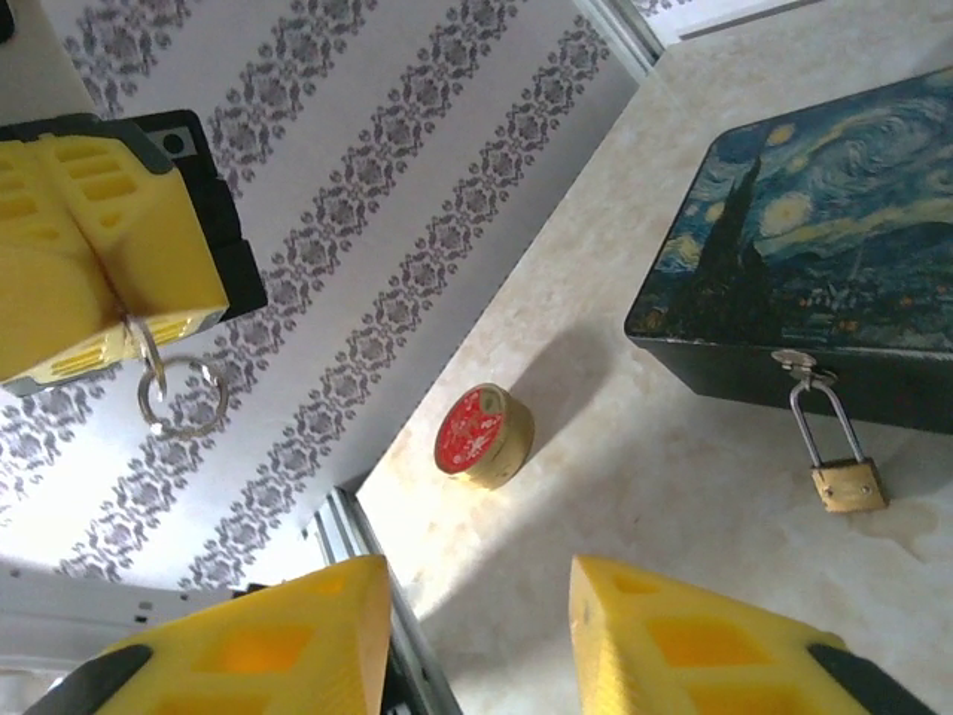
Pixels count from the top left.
Query: Which of the padlock and the round red-lidded tin near (484, 435) is the more distant one from the gripper's fingertips?
Result: the round red-lidded tin
Query: left or right: the painted box near (809, 245) position relative to gripper in the image?
Result: right
Query: in the photo, does the painted box near (809, 245) have to go down or up to get to the round red-lidded tin near (484, 435)?
Result: down
Query: Against the painted box near (809, 245) as a reference, what is the depth of the round red-lidded tin near (484, 435) relative to the camera? Answer farther or closer.
Result: farther
